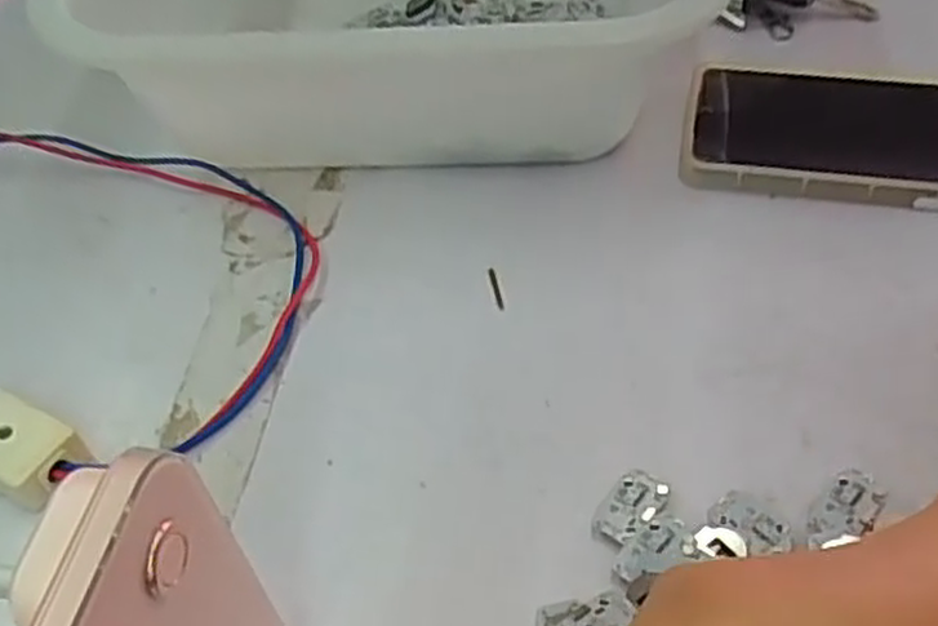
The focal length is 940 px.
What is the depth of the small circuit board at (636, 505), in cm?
33.8
